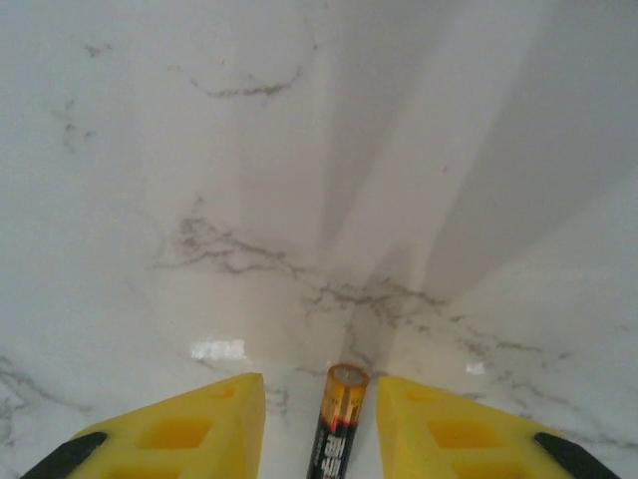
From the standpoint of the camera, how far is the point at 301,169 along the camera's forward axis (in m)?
0.090

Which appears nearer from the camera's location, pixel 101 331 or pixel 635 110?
pixel 635 110

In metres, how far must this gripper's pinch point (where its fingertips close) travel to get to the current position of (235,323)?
0.029

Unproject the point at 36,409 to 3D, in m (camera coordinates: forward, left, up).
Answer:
(0.121, 0.088, -0.052)

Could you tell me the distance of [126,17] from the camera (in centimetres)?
8.7

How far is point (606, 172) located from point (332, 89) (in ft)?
0.197

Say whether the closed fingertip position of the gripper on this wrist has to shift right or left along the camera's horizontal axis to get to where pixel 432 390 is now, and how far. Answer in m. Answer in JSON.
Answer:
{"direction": "right", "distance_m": 0.023}

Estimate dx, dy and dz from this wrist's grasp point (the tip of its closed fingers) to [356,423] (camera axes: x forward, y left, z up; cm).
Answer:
(0.1, -0.8, -0.7)

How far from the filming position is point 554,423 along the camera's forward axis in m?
0.097

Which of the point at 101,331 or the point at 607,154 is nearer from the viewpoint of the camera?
the point at 607,154

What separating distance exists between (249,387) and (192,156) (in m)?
0.054

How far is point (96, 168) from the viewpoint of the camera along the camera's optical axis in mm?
97

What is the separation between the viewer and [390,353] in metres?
0.098

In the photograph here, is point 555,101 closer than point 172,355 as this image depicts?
Yes

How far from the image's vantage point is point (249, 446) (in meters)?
0.078

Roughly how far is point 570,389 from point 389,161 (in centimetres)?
7.1

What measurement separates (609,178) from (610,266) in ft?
0.064

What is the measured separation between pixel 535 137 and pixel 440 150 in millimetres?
19

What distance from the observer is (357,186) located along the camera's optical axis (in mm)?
89

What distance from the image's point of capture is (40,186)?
0.101 metres

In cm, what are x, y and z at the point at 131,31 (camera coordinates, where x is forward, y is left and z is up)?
(8.8, 4.2, 4.8)

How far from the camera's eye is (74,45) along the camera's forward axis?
0.091m

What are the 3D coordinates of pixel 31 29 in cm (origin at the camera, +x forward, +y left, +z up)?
(9.1, 6.7, 5.0)

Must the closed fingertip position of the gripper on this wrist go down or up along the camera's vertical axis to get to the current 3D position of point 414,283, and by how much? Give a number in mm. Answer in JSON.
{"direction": "up", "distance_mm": 26}

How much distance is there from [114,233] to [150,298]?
20 millimetres
